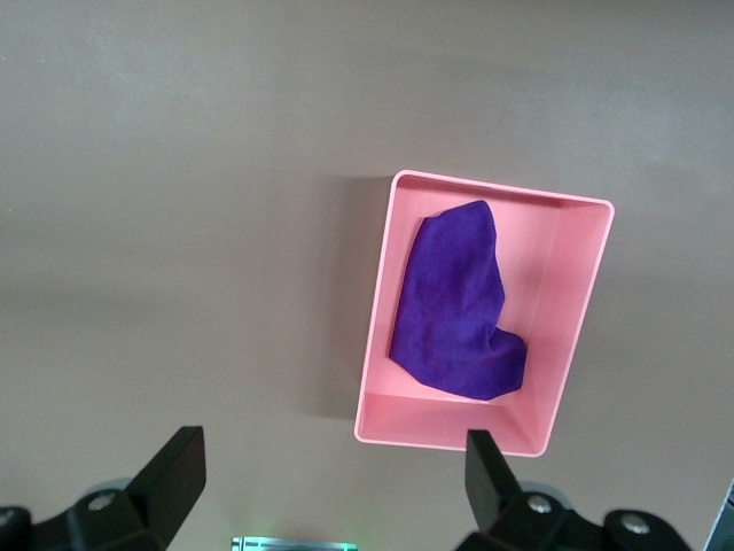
The camera is separated from the spot at pixel (703, 393) by 25.4 inches.
Seen from the camera, of the spot at pixel (100, 510) and the spot at pixel (400, 121) the further one is the spot at pixel (400, 121).
The segment joining the spot at pixel (616, 504) and the spot at pixel (684, 297) has a length of 13.6 inches.
The vector from the spot at pixel (400, 121) to the spot at pixel (123, 285) has a length of 15.9 inches.
